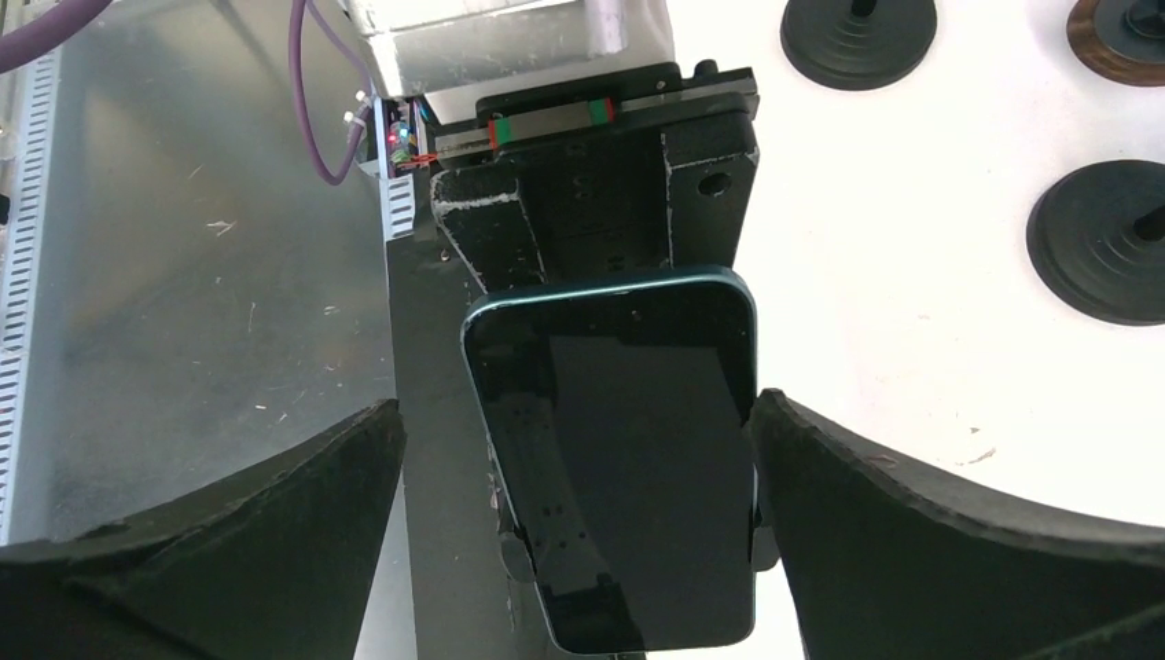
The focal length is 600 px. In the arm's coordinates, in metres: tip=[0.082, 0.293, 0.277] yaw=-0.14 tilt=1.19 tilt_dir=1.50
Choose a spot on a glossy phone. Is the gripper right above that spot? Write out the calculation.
Glossy phone: at (613, 360)
Spot straight below the gripper: (578, 406)
Gap right in the picture ≈ 0.010 m
Gap up in the picture ≈ 0.008 m
Picture right, in the arm's axes = (cos(yaw), sin(yaw)) = (cos(-0.14), sin(-0.14)) = (0.990, -0.140)
Picture up, in the arm's axes = (-sin(yaw), cos(yaw)) = (0.140, 0.990)
Move = gap right × picture right + gap up × picture up = 0.010 × (0.990, -0.140) + 0.008 × (0.140, 0.990) = (0.011, 0.007) m
New position = tip + move = (0.082, 0.293) + (0.011, 0.007) = (0.093, 0.300) m
Length of the move = √(0.011² + 0.007²) = 0.013 m
Lined up (within 0.02 m)? 0.013 < 0.02, so yes
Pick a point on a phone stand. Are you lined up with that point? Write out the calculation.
Phone stand: at (855, 41)
Spot straight below the gripper: (578, 406)
Gap right in the picture ≈ 0.169 m
Gap up in the picture ≈ 0.319 m
Picture right, in the arm's axes = (cos(yaw), sin(yaw)) = (cos(-0.14), sin(-0.14)) = (0.990, -0.140)
Picture up, in the arm's axes = (-sin(yaw), cos(yaw)) = (0.140, 0.990)
Move = gap right × picture right + gap up × picture up = 0.169 × (0.990, -0.140) + 0.319 × (0.140, 0.990) = (0.212, 0.292) m
New position = tip + move = (0.082, 0.293) + (0.212, 0.292) = (0.294, 0.585) m
Length of the move = √(0.212² + 0.292²) = 0.361 m
Lined up (within 0.02 m)? 0.361 ≥ 0.02, so no
